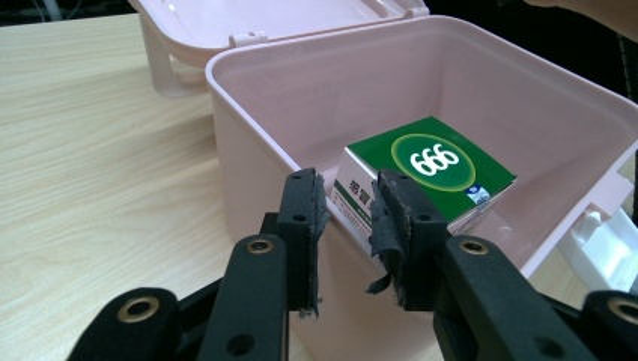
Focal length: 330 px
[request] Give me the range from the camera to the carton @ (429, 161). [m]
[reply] 0.204 m
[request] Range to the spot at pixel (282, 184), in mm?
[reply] 118 mm
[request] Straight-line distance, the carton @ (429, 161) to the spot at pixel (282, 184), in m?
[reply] 0.120 m
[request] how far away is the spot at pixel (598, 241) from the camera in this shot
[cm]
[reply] 14.1 cm
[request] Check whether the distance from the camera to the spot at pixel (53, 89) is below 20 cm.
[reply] no
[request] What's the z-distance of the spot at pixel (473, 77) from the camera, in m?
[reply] 0.264 m
